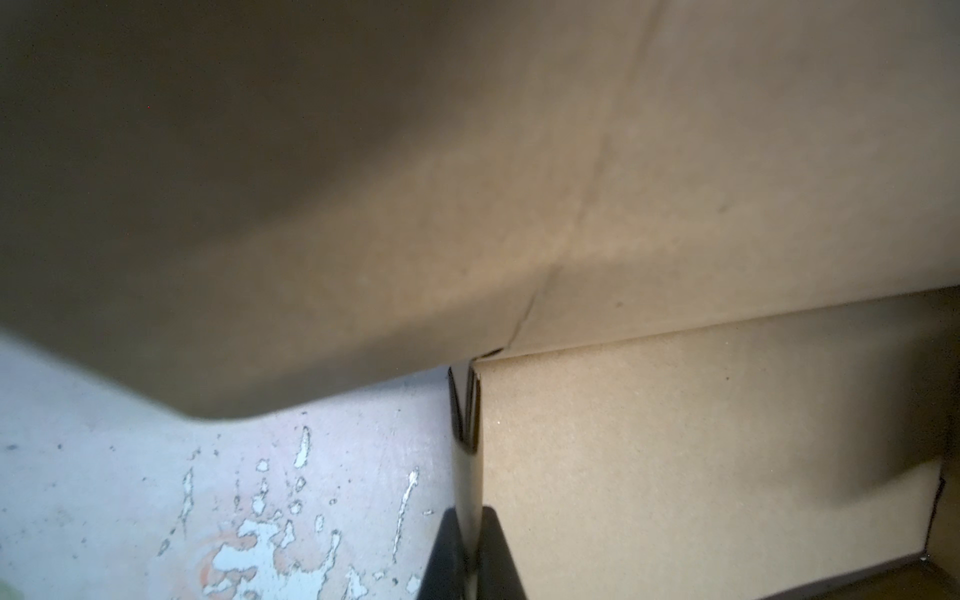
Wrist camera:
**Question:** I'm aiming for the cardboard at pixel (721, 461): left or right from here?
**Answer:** Right, no doubt.

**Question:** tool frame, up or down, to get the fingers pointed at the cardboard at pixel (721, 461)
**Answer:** Move the gripper down.

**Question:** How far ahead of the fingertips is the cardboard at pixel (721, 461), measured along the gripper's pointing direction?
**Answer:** Around 0.048 m to go.

